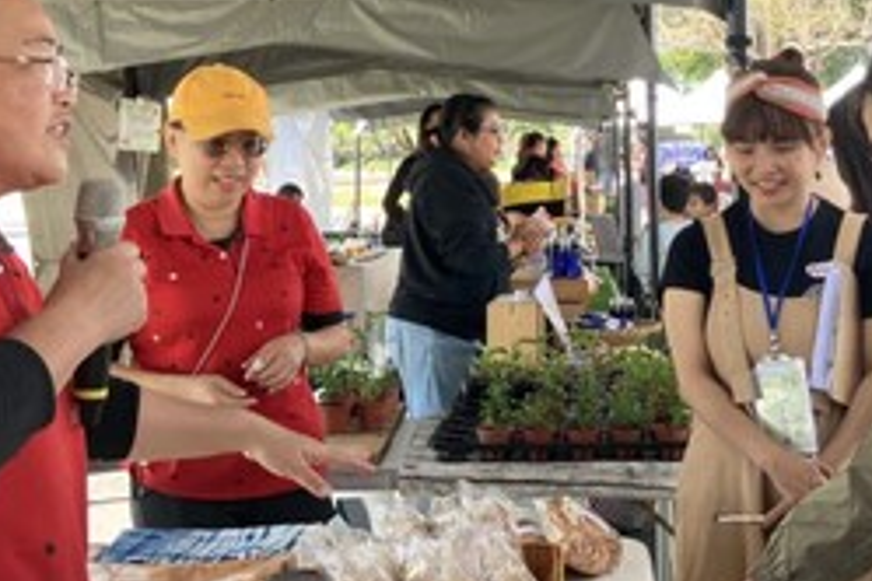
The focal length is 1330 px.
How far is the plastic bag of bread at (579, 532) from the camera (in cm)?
266.0
